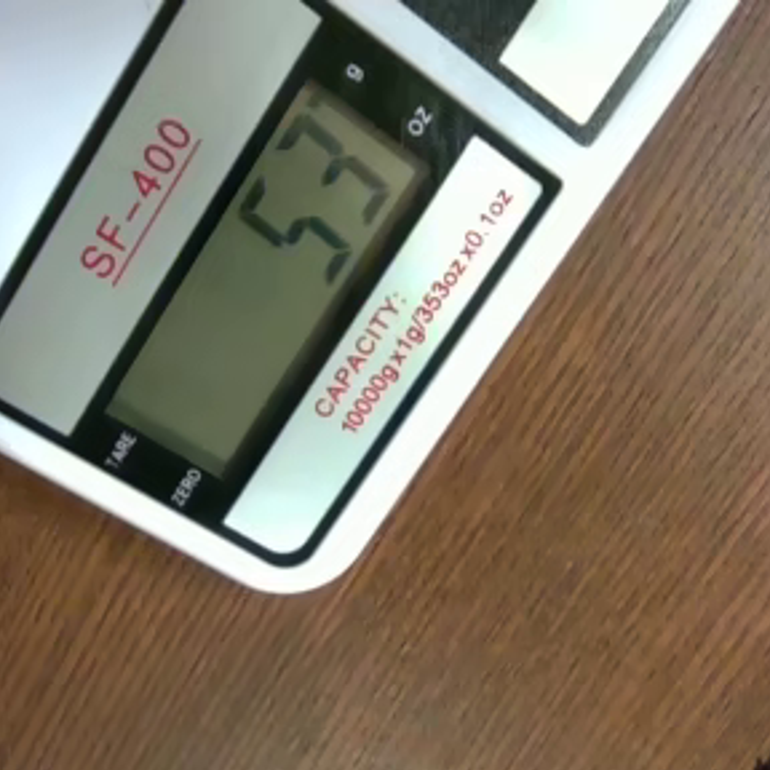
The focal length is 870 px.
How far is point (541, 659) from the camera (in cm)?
15.3
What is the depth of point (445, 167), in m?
0.117
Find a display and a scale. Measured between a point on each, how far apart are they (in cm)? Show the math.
Display: pixel (327, 196), depth ≈ 11.7 cm
Scale: pixel (172, 228), depth ≈ 11.5 cm
Offset in the image plane ≈ 2.1 cm
Depth offset = 11.7 - 11.5 = 0.2 cm
Distance = sqrt(offset in the image plane^2 + depth offset^2) = sqrt(2.1^2 + 0.2^2) = 2.1 cm
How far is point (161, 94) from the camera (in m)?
0.110
